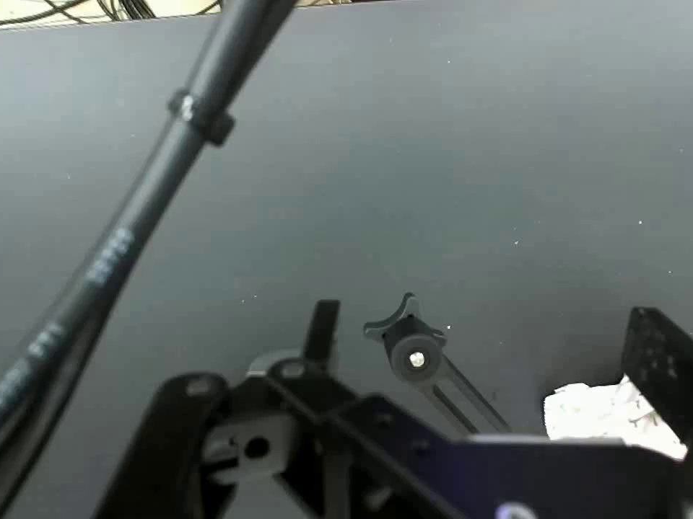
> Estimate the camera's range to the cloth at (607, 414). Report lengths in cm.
47.2
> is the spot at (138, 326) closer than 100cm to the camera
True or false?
true
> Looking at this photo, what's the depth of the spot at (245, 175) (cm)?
45.0
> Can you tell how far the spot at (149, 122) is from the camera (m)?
0.437
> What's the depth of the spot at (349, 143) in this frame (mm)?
451
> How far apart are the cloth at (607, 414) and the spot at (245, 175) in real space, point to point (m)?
0.390
